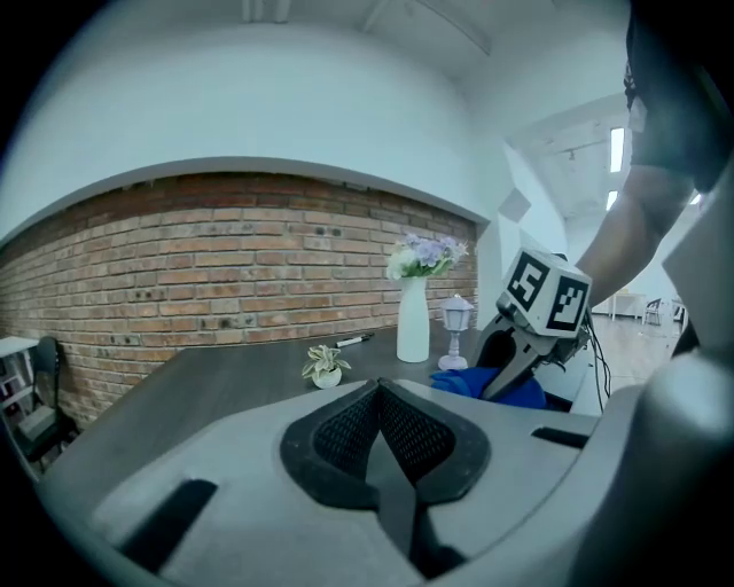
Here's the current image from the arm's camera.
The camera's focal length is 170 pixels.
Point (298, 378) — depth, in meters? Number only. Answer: 0.373
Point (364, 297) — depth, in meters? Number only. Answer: 0.787
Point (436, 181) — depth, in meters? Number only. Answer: 0.794
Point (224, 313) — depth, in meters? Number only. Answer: 0.535
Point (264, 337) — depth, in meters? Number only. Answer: 0.603
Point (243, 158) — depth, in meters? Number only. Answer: 0.429
